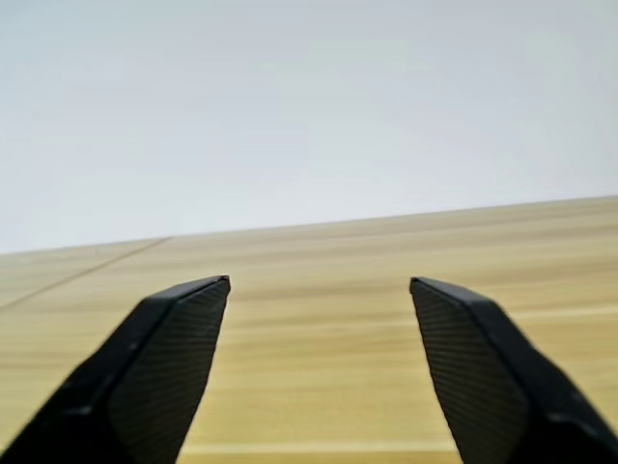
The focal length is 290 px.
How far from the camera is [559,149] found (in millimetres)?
523

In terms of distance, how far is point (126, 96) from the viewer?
0.549 metres

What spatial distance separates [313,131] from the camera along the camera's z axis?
1.777 ft

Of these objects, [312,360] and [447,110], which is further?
[447,110]

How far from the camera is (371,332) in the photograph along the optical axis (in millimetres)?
249

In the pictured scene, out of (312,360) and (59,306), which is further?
(59,306)

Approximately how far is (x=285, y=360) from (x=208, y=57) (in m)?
0.538

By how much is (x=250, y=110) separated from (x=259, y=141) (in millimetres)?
54

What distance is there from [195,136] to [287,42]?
23.6cm

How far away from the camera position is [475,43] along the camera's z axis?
478mm

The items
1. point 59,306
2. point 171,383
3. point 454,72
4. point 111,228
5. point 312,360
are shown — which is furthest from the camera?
point 111,228

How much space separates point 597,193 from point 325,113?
1.739ft

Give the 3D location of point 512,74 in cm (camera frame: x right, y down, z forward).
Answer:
(33.7, -29.5, 48.9)

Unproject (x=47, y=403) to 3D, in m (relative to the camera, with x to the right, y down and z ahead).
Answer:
(-0.042, 0.025, 0.046)

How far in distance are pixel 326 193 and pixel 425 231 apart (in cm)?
20.0

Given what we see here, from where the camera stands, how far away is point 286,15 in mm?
484

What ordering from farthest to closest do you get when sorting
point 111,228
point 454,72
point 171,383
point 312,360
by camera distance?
point 111,228
point 454,72
point 312,360
point 171,383

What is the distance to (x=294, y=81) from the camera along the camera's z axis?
1.689ft

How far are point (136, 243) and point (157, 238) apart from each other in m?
0.042

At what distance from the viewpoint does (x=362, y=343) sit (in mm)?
235

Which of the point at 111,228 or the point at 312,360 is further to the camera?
the point at 111,228

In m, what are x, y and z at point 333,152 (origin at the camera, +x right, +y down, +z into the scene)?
(0.042, -0.186, 0.551)

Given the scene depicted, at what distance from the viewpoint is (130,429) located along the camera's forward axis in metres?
0.053
